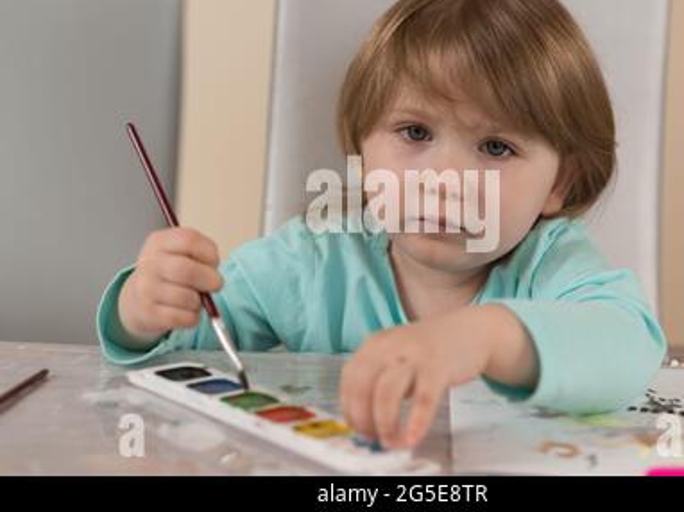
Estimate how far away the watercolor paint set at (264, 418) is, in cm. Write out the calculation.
Opposite edges: (127, 373), (439, 469)
Real size ≈ 16.9 cm
Size in the image = sqrt((439 - 127)^2 + (469 - 373)^2) = 326 px
Focal length ≈ 1020 px
Depth = focal length * real size / size in the image = 1020 * 16.9 / 326 = 52.9 cm
